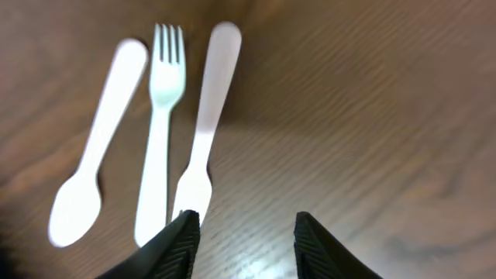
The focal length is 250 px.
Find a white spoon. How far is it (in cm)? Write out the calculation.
Position in the image: (88, 174)
Edge pixels: (60, 247), (141, 43)
Span in the image = √((141 - 60)² + (247 - 43)²) = 219 px
True span ≈ 17.1 cm
Depth = focal length · true span / span in the image = 250 · 17.1 / 219 = 19.5 cm
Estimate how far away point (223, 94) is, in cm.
18.3
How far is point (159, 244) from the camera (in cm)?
7.1
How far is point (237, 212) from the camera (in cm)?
18.5
